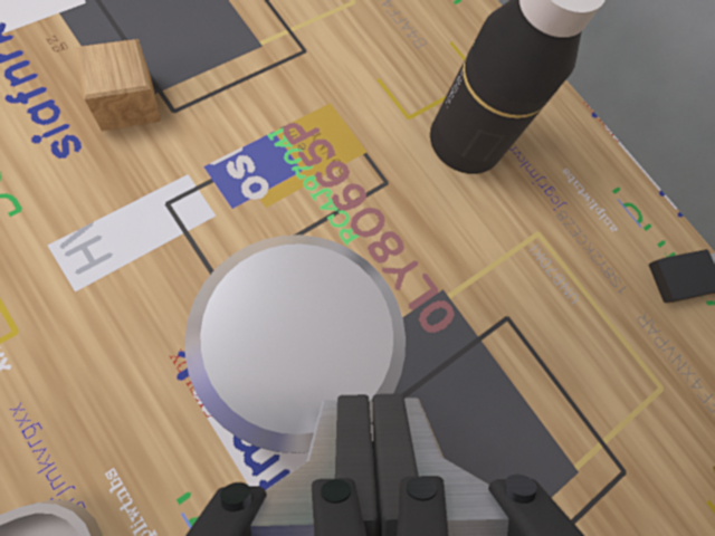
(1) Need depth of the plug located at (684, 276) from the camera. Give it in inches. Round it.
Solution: I'd say 12 inches.
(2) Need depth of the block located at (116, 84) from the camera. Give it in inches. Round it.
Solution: I'd say 10 inches.
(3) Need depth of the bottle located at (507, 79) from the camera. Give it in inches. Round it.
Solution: I'd say 9 inches.
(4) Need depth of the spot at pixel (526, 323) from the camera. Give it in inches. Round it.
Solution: I'd say 11 inches.
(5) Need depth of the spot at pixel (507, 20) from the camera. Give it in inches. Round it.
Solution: I'd say 9 inches.
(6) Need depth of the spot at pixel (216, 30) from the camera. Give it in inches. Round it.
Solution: I'd say 12 inches.
